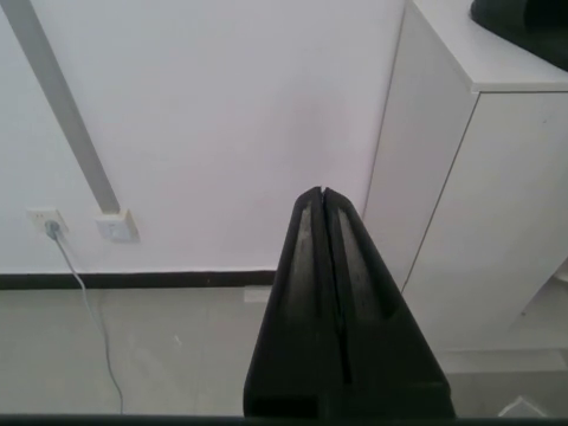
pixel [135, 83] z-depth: 58 centimeters
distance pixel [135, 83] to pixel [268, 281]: 52 centimeters
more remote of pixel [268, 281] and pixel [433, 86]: pixel [268, 281]
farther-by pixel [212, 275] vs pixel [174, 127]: 26 centimeters
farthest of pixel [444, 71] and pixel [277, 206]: pixel [277, 206]
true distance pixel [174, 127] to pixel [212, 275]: 39 centimeters
